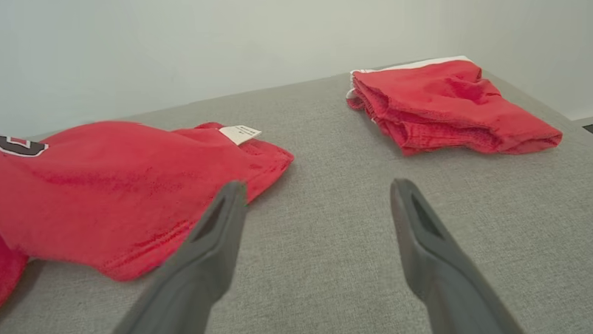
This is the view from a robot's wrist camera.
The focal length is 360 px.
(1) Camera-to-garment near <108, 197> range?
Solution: 27 centimetres or so.
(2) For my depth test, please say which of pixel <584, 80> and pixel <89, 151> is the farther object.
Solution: Pixel <584, 80> is further.
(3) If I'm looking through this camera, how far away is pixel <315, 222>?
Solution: Approximately 27 centimetres.
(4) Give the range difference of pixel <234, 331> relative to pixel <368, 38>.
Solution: Approximately -44 centimetres.
